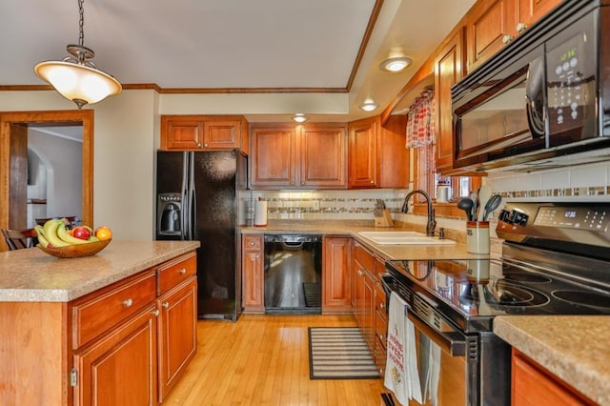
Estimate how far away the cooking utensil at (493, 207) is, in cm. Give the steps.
Edges: (500, 195), (482, 220)
Physical size ≈ 16.4 cm
Size in the image = sqrt((500 - 482)^2 + (220 - 195)^2) = 31 px
Focal length ≈ 320 px
Distance = focal length * physical size / size in the image = 320 * 16.4 / 31 = 169.3 cm
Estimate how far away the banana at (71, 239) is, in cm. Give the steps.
Edges: (58, 224), (85, 243)
Physical size ≈ 15.1 cm
Size in the image = sqrt((85 - 58)^2 + (243 - 224)^2) = 33 px
Distance = focal length * physical size / size in the image = 320 * 15.1 / 33 = 146.4 cm
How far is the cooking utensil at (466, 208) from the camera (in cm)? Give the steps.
Edges: (459, 200), (473, 219)
Physical size ≈ 13.1 cm
Size in the image = sqrt((473 - 459)^2 + (219 - 200)^2) = 24 px
Distance = focal length * physical size / size in the image = 320 * 13.1 / 24 = 174.7 cm
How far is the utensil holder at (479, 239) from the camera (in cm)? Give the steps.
Edges: (477, 221), (477, 254)
Physical size ≈ 18.0 cm
Size in the image = 254 - 221 = 33 px
Distance = focal length * physical size / size in the image = 320 * 18.0 / 33 = 174.5 cm
